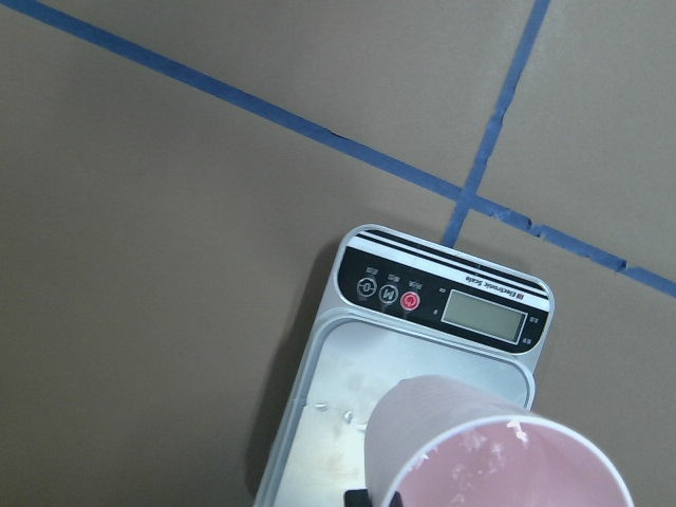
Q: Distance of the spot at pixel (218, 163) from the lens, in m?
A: That's 0.305 m.
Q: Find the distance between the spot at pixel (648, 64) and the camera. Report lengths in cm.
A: It's about 34.1 cm away.
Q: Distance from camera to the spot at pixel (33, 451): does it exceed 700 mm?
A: no
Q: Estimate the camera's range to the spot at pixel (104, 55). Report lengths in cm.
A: Looks like 29.2 cm.
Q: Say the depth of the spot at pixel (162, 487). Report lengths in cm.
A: 31.5 cm.
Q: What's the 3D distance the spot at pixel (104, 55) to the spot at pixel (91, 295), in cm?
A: approx 14.4 cm
